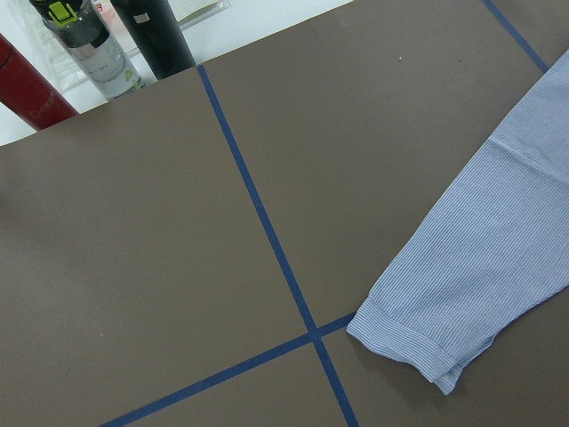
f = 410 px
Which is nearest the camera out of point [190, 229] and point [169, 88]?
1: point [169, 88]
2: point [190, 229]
2: point [190, 229]
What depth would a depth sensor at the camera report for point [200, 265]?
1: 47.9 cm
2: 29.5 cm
1: 47.9 cm
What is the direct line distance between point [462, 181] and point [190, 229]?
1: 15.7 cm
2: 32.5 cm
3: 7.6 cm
2: 32.5 cm
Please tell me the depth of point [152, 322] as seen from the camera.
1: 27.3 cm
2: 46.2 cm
2: 46.2 cm
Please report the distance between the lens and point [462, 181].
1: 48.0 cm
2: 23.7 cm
1: 48.0 cm
